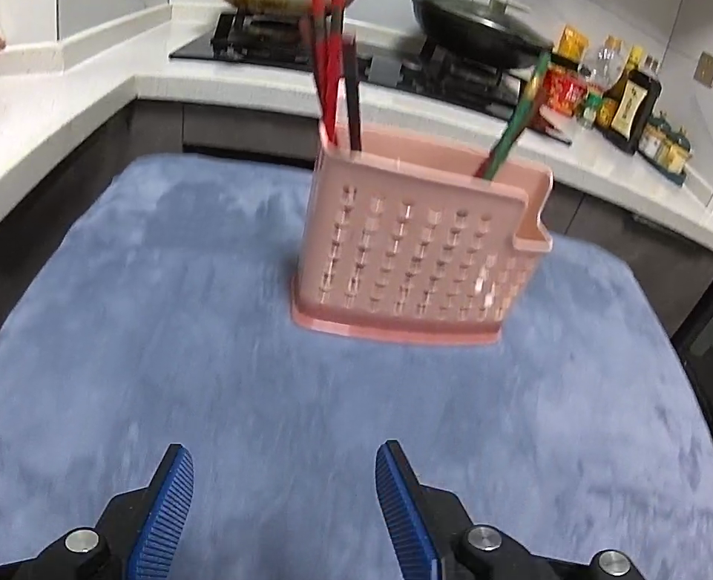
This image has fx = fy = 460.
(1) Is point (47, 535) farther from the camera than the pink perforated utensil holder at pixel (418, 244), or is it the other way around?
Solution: the pink perforated utensil holder at pixel (418, 244)
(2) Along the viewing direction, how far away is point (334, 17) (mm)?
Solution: about 254 mm
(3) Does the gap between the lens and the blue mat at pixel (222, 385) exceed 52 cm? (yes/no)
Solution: no
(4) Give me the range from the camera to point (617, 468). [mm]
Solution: about 321 mm
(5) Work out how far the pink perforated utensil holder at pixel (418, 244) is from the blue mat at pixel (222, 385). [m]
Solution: about 0.164 m
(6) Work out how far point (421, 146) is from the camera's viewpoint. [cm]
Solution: about 32.5 cm
